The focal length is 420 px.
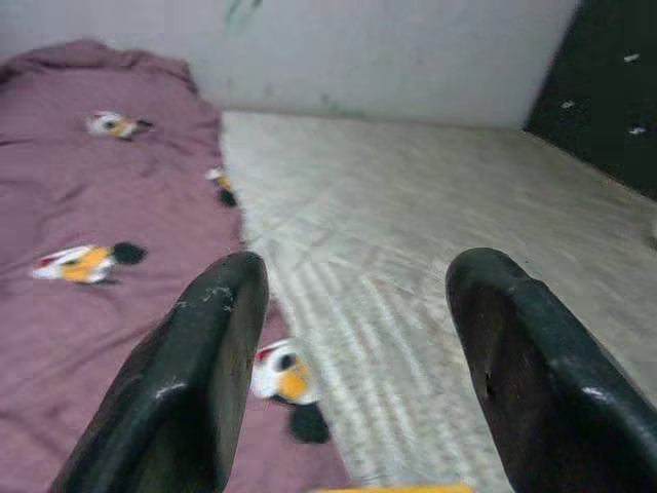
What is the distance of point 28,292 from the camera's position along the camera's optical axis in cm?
52.0

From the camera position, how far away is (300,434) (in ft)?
1.400

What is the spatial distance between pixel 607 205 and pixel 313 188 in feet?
2.795

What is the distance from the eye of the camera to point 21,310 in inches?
19.51

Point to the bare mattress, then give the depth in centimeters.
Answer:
(431, 217), 91.6 centimeters

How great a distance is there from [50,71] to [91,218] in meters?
0.557

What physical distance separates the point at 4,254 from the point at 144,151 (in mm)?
369

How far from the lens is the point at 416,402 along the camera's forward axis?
51.1cm

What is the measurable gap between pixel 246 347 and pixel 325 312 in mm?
538

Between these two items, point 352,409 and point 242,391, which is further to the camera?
point 352,409

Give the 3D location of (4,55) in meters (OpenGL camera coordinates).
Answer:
(-0.809, 0.469, -1.027)

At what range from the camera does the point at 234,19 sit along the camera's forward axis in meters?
1.145

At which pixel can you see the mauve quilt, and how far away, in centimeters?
(91, 217), 66.7 centimeters

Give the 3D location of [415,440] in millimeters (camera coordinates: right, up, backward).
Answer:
(94, -219, -469)

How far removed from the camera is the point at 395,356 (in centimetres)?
56.7

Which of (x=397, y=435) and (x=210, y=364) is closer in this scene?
(x=210, y=364)

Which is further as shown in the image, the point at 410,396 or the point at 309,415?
the point at 410,396

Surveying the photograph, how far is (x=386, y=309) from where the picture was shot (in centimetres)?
64.2

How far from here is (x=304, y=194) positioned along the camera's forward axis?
2.958 feet
